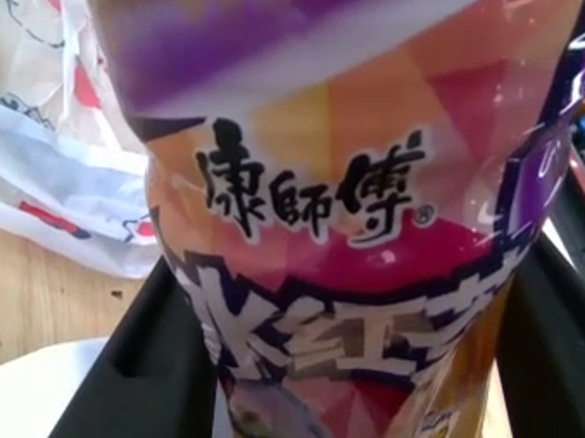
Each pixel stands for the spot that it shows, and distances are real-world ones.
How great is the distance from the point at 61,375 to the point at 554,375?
0.115m

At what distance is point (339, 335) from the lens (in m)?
0.074

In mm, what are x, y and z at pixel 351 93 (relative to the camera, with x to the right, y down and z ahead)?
(6, -12, 55)

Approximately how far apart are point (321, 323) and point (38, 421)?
0.099 metres

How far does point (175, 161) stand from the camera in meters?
0.063

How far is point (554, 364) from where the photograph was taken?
0.080m

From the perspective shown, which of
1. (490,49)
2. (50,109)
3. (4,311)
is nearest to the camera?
(490,49)

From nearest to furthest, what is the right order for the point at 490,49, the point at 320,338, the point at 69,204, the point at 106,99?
the point at 490,49, the point at 320,338, the point at 69,204, the point at 106,99

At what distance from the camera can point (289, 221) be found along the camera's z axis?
0.209ft

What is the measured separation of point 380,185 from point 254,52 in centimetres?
1.9

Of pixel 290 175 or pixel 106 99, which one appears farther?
pixel 106 99

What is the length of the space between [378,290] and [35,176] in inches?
7.29

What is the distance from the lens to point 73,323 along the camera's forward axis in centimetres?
22.0

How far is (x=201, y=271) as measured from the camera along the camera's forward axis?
7.3 centimetres

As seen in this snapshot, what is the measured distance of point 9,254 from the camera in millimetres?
210

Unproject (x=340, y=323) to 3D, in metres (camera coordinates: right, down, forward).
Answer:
(0.006, 0.013, 0.072)

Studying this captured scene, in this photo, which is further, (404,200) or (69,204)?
(69,204)

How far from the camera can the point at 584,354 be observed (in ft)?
0.268

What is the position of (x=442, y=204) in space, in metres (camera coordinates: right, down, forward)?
(0.017, -0.002, 0.063)

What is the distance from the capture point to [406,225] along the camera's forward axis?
64 millimetres

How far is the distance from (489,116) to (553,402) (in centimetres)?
4.6

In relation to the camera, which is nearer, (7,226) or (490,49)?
(490,49)

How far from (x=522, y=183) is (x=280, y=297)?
0.032 m
